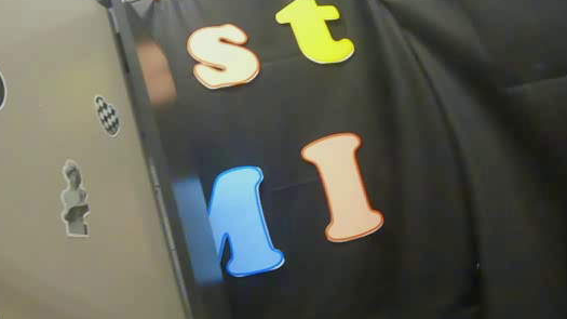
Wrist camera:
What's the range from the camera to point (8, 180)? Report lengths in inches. 6.0 in
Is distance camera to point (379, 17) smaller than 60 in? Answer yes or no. yes
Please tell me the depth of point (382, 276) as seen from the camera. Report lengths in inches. 35.6 in
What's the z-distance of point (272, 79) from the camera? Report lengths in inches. 38.7 in
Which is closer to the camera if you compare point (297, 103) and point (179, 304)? point (179, 304)
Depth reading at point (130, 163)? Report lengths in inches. 13.3 in
